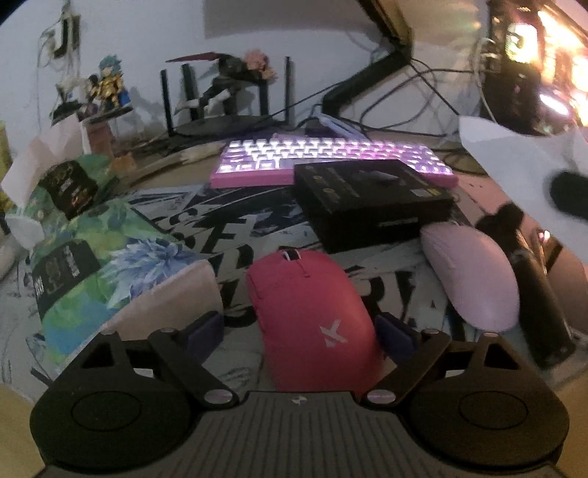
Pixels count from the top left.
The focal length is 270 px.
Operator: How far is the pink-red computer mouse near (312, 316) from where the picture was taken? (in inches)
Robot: 4.8 inches.
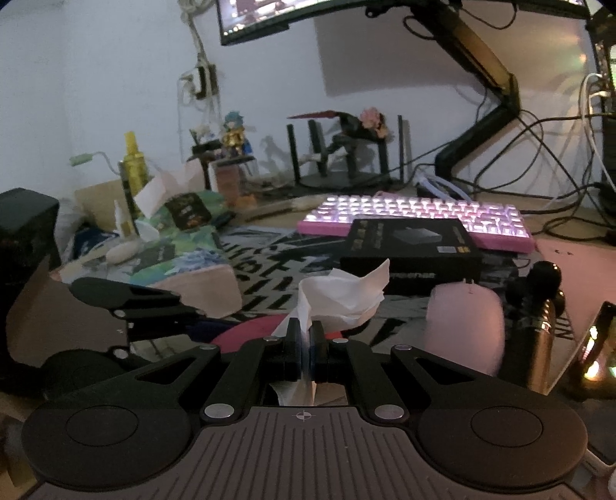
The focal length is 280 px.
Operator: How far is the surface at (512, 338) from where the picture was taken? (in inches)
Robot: 5.6 inches.
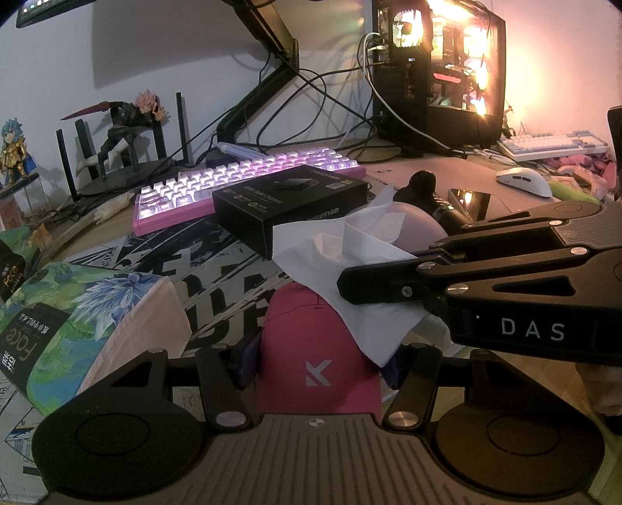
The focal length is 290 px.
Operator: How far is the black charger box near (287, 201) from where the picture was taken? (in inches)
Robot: 10.0 inches.
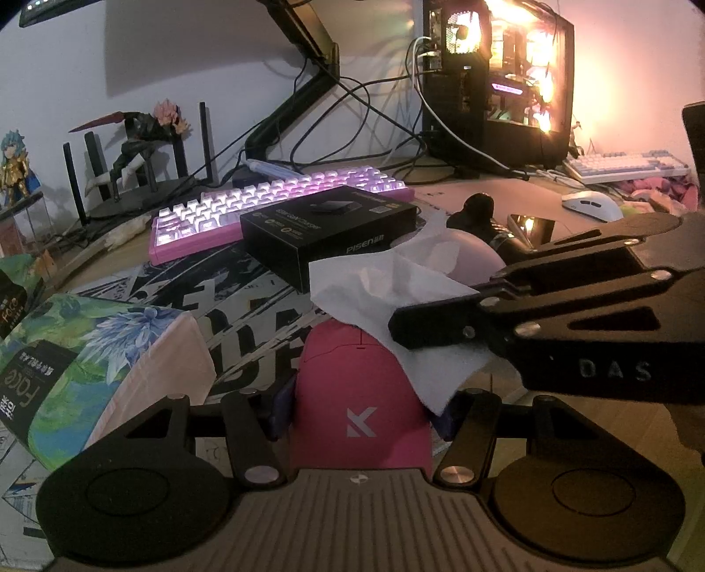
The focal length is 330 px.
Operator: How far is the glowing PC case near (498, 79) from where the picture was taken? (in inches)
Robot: 20.8 inches.
